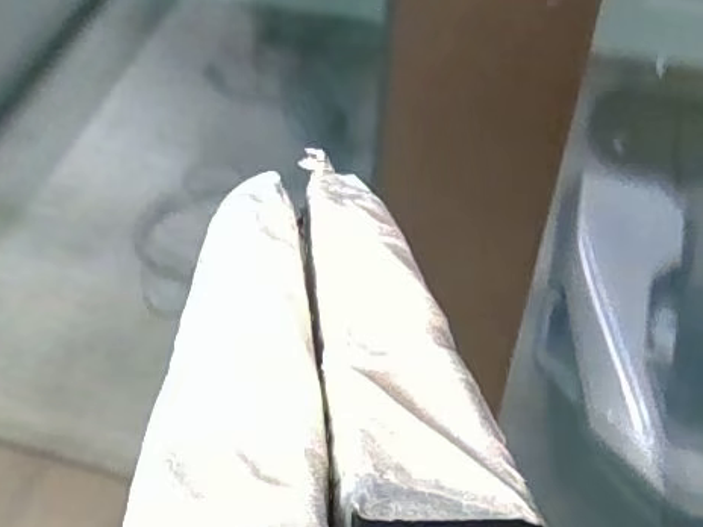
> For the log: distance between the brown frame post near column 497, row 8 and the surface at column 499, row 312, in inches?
Just about 6.9 inches.
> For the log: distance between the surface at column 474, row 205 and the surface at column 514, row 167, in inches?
Just about 1.1 inches.
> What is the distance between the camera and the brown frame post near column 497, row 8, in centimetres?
Depth: 36.9 centimetres.
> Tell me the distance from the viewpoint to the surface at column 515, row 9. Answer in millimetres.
About 369 millimetres from the camera.
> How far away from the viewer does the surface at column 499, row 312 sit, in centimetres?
Close to 50.0 centimetres.
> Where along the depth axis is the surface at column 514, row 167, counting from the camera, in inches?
Around 16.6 inches.
